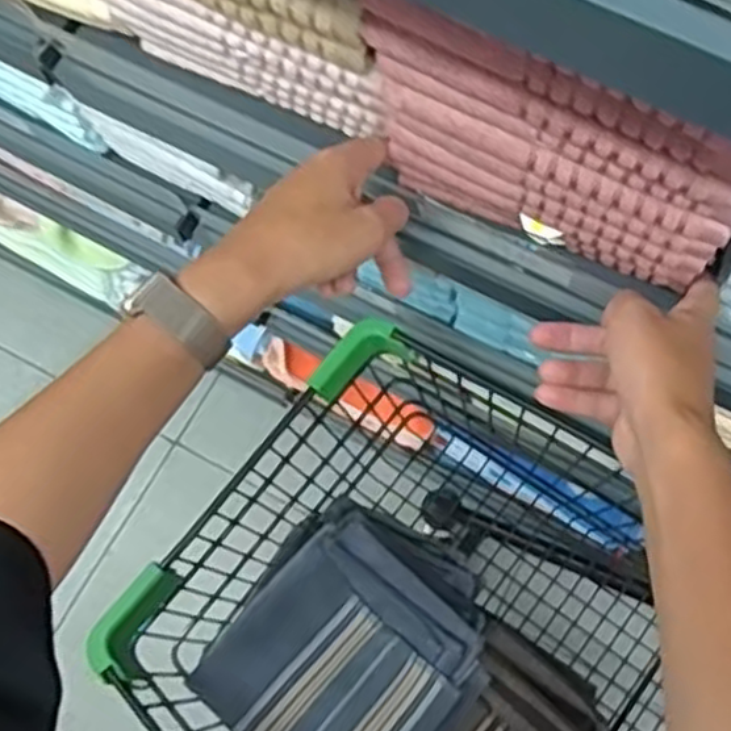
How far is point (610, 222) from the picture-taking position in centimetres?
44.5

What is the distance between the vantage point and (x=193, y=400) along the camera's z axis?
1.642 metres

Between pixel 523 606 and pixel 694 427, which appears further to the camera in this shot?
pixel 523 606

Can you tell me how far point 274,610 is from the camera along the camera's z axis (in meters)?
0.826

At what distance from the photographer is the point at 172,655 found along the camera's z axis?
83.5 centimetres

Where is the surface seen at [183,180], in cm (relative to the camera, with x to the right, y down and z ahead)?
(-16.5, -17.3, 85.5)

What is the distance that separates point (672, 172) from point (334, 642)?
584mm

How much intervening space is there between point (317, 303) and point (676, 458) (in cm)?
76.4

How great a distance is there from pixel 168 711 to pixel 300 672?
0.413ft

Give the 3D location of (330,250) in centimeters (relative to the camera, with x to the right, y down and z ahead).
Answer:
(-1.6, -5.9, 45.6)

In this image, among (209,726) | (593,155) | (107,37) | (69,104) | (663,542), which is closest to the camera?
(663,542)

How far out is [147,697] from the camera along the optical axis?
2.403 feet

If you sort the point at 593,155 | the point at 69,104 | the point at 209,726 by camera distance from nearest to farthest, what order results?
the point at 593,155
the point at 209,726
the point at 69,104

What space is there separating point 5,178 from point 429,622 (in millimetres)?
919

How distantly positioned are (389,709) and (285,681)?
98 millimetres

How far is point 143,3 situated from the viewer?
530 mm

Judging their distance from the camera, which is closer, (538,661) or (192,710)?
(192,710)

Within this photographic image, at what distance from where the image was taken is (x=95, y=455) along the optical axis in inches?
16.95

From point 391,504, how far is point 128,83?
1.863ft

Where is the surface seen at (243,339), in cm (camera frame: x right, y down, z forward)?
(-17.7, -3.9, 137.5)

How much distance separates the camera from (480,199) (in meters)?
0.505

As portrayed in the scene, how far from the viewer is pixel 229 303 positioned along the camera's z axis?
445 mm

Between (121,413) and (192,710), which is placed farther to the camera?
(192,710)
